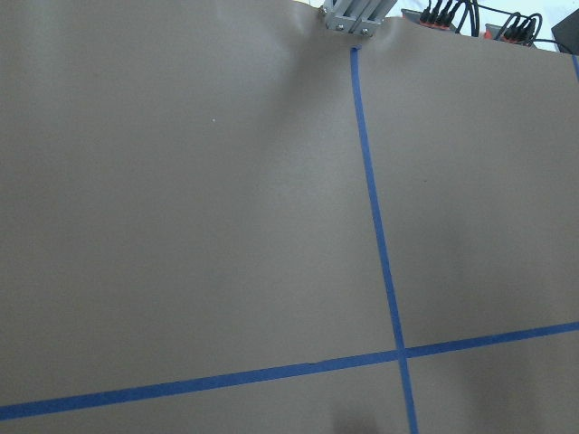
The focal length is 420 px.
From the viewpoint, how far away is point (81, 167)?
370 millimetres

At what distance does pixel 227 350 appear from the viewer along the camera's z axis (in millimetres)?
374

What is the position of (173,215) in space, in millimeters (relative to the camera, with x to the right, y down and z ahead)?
(-107, -3, 387)

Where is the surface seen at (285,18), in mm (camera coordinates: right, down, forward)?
(-5, -230, 481)

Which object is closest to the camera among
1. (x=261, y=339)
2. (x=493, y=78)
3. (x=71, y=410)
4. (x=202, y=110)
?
(x=71, y=410)

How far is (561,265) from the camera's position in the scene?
0.533 metres

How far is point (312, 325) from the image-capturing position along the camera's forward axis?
1.330ft

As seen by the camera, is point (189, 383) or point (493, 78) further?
point (493, 78)

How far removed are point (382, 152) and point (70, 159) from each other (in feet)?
1.053

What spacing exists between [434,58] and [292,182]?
0.276 meters

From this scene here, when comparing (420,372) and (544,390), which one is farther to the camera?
(544,390)

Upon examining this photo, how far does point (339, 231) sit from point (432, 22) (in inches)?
16.93

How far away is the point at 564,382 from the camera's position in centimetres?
49.0

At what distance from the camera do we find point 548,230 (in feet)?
1.775

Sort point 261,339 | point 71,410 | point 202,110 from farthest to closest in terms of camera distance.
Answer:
point 202,110, point 261,339, point 71,410

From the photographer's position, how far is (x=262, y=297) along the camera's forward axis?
1.300 feet

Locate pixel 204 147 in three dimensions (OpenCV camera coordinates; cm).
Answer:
(-8.4, -7.0, 41.2)

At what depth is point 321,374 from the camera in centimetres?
39.7

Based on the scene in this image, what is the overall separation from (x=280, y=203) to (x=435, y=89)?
0.269 meters

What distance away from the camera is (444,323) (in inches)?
17.92

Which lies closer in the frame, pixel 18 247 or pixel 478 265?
pixel 18 247

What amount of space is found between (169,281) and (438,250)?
0.965 ft

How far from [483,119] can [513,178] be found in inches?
3.37
